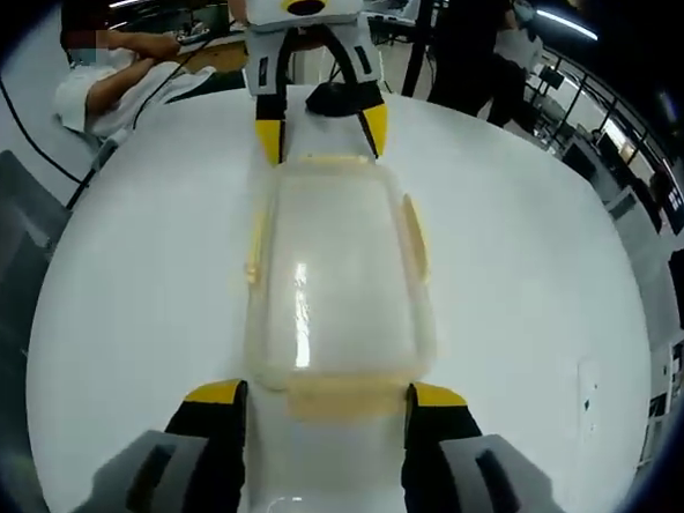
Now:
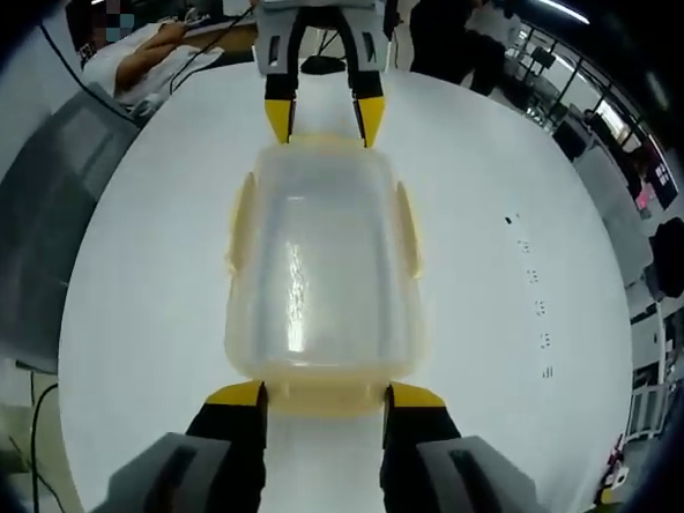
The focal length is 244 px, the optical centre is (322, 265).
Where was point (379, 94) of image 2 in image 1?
moved
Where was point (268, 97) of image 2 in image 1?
moved
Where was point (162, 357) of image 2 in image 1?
out of view
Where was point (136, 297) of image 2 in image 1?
out of view
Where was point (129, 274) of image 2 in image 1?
out of view
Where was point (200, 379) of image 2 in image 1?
out of view
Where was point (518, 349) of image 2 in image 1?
out of view
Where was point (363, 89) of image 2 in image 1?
moved
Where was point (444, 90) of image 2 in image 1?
[503, 144]
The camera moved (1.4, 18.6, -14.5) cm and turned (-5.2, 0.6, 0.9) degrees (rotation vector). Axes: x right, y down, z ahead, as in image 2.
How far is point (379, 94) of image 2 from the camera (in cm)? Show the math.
Same point in image 1: it moved, so can't triangulate
Depth by eye ≈ 15.2 cm
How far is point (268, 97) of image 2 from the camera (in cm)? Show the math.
Same point in image 1: it moved, so can't triangulate
Depth by eye ≈ 15.7 cm
